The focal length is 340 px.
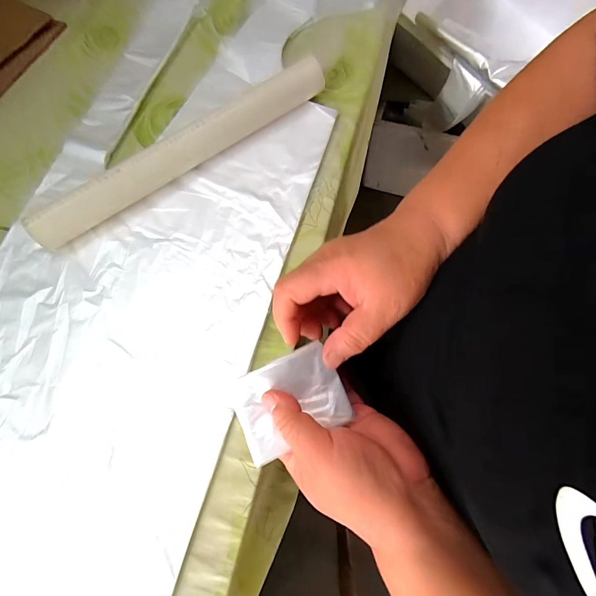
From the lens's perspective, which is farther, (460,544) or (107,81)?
(107,81)

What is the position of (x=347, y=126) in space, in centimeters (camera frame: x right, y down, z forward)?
(5.9, -20.5, 40.2)

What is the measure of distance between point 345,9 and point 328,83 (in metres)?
0.154

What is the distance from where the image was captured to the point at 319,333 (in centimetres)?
28.0

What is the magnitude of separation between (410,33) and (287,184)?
602 mm

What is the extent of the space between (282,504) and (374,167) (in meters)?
0.959

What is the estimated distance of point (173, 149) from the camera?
1.153 ft

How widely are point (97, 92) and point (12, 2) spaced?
0.214m

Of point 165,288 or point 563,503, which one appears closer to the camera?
point 563,503

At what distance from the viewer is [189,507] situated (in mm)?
278

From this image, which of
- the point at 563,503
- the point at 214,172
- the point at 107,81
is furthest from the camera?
the point at 107,81

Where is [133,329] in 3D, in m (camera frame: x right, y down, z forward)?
(-0.163, 0.032, 0.332)

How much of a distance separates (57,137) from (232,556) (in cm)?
49.0

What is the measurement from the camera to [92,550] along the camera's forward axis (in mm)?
271

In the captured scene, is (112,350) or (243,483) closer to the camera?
(243,483)

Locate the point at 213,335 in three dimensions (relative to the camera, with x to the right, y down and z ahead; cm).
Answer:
(-8.1, 3.6, 32.4)

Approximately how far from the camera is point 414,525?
0.662ft

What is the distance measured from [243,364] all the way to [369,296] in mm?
143

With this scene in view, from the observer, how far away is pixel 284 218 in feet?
1.186

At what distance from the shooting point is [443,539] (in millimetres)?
206

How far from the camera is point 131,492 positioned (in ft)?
0.930

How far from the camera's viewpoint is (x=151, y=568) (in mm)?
267

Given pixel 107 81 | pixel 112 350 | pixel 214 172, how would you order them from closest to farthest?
pixel 112 350, pixel 214 172, pixel 107 81
